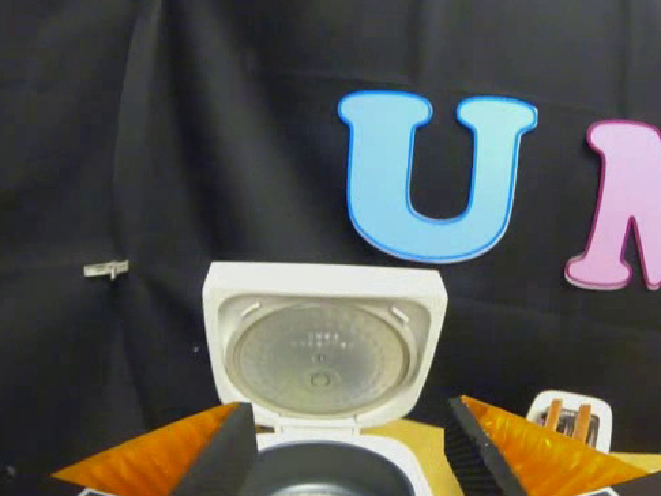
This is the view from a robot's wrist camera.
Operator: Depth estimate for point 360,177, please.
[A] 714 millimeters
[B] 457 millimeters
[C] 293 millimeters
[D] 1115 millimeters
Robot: A
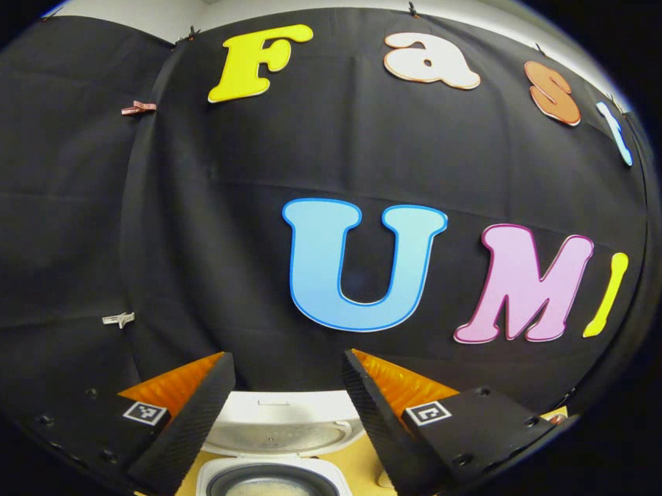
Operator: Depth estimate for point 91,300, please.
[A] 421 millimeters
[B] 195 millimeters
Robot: A
